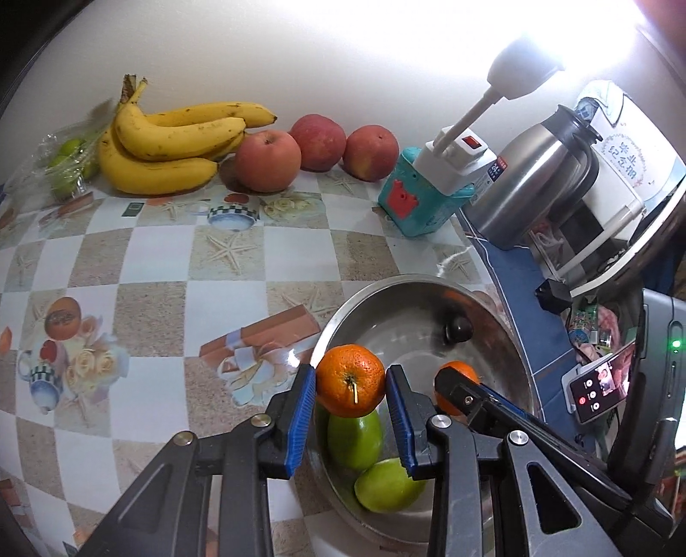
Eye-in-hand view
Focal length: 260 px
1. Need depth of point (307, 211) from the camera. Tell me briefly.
Relative to the camera, point (307, 211) sits at a depth of 26.4 centimetres.
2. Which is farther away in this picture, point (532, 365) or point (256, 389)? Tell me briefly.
Between point (532, 365) and point (256, 389), the one lying at greater depth is point (532, 365).
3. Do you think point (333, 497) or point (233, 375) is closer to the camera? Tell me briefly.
Of point (333, 497) and point (233, 375), nearest the camera position is point (333, 497).
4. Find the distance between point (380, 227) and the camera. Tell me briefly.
The range from the camera to point (380, 227) is 29.2 centimetres.
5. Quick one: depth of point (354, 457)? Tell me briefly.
The estimated depth of point (354, 457) from the camera is 14.1 centimetres.
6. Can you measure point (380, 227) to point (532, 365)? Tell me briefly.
The 3D distance between point (380, 227) and point (532, 365) comes to 26.8 centimetres.
